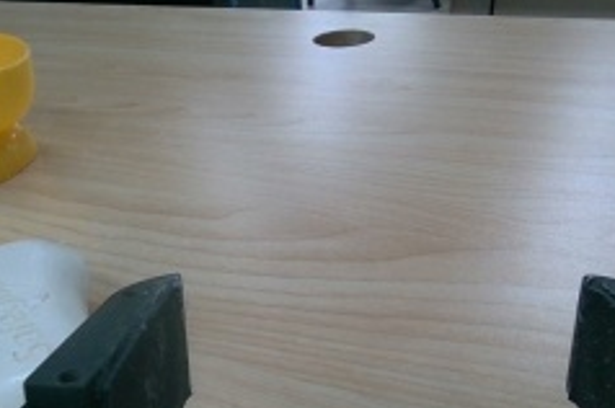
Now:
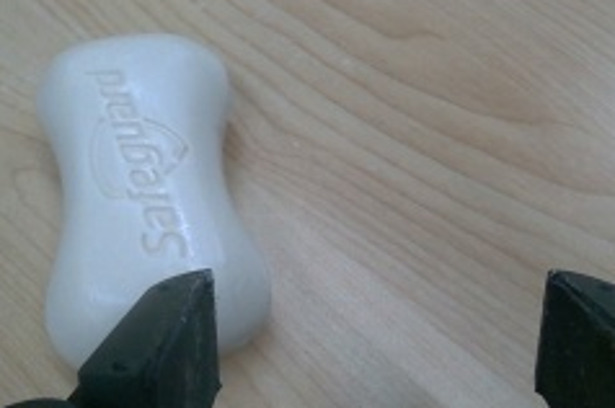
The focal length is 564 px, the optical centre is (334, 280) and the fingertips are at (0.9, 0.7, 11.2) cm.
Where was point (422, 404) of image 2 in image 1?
out of view
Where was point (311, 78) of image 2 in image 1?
[158, 258]
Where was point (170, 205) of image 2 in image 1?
[36, 328]
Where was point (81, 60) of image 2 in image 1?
out of view
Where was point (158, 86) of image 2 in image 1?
[20, 265]
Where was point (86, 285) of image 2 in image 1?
out of view
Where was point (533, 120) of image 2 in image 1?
[340, 231]
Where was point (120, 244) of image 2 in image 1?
out of view
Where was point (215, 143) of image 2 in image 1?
[75, 294]
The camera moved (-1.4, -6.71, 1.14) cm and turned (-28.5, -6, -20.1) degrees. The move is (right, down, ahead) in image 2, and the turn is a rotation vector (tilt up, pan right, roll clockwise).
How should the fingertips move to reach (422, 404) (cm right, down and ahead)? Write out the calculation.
Same point in image 1: out of view, so can't triangulate
Depth by eye: about 14.2 cm
Right of the camera = (x - centre x) * depth / focal length = (422 - 334) * 14.2 / 564 = 2.2 cm
Down from the camera = (y - centre y) * depth / focal length = (404 - 280) * 14.2 / 564 = 3.1 cm
From the fingertips = (right, down, depth) - fingertips = (2.2, 3.1, 14.2) - (0.9, 0.7, 11.2) = (1.3, 2.4, 3.0) cm
Between the fingers? no
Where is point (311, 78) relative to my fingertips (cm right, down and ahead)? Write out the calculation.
Same point in image 1: (158, 258)
Lens distortion: small
With the camera's turn undone = (158, 258) rotated by (28.5, 6, 20.1) degrees = (270, -108)
Shift in y = -108 - 78 = -186 px
Pixels from centre = -108 - 280 = -388 px
Depth = (focal length * move down - pixels from centre * move ahead) / shift = (564 * (-6.71) - (-388) * 1.14) / (-186) = (-3784.44 - (-442.32)) / (-186) = -3342.12 / (-186) = 18.0 cm
Right of the camera = (x - centre x) * depth / focal length = (311 - 334) * 18.0 / 564 = -0.7 cm
Down from the camera = (y - centre y) * depth / focal length = (78 - 280) * 18.0 / 564 = -6.4 cm
From the fingertips = (right, down, depth) - fingertips = (-0.7, -6.4, 18.0) - (0.9, 0.7, 11.2) = (-1.6, -7.1, 6.8) cm
Between the fingers? no
